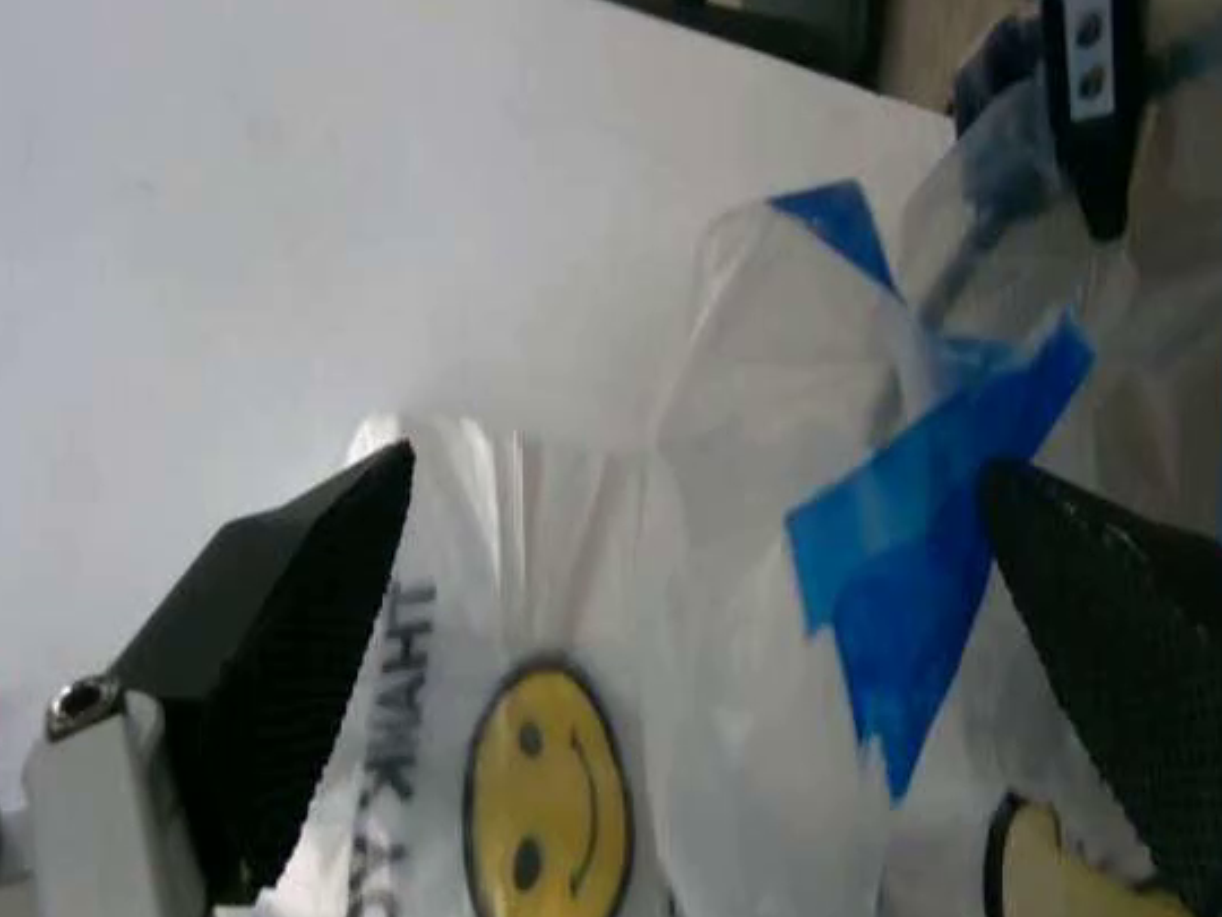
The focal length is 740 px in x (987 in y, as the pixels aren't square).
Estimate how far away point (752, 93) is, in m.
0.638
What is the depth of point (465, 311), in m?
0.489
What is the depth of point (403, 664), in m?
0.390
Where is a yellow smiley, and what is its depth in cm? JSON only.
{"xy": [548, 804], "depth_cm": 37.1}
